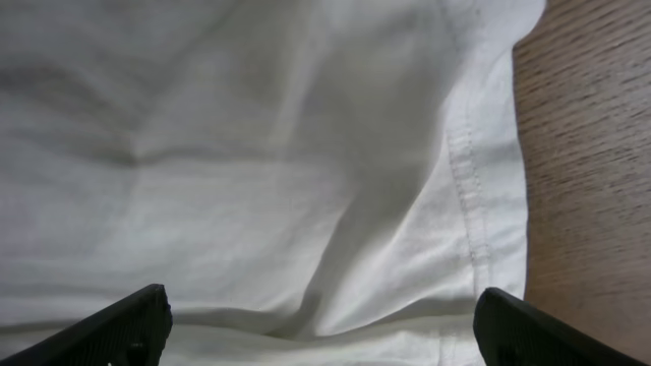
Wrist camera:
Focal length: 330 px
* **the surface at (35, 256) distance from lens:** 19.6 cm.
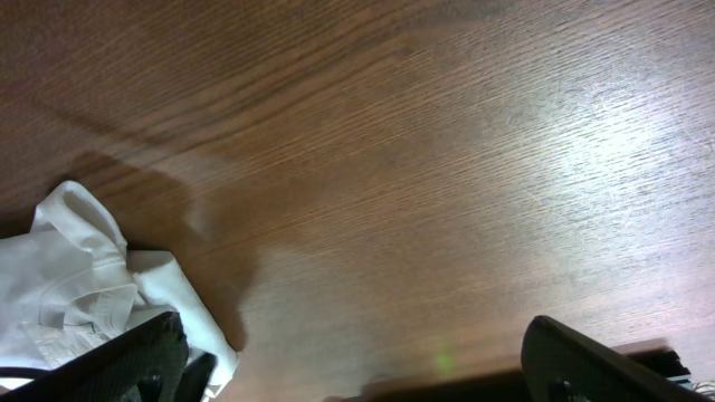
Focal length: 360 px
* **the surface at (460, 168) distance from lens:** 21.7 cm.
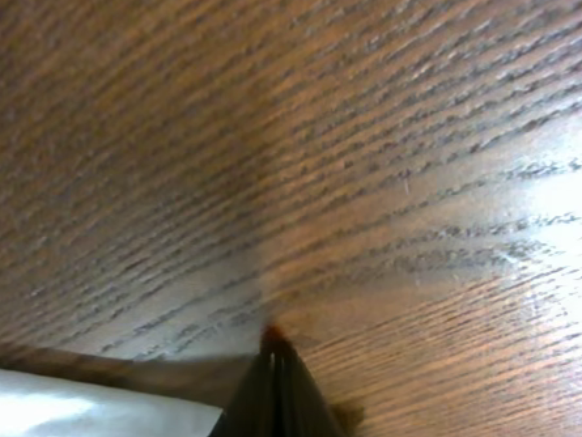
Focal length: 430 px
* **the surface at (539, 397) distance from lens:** 9.5 cm.
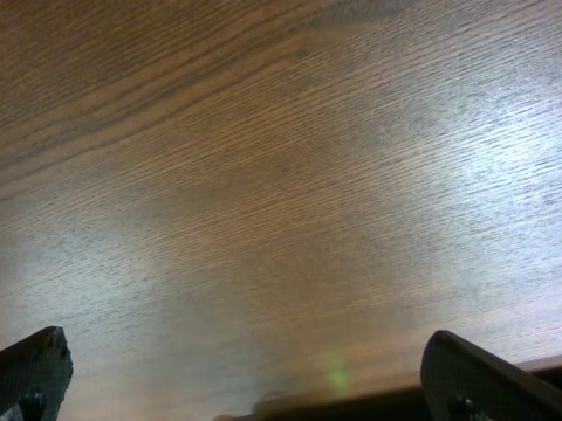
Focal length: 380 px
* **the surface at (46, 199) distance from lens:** 22.7 cm.
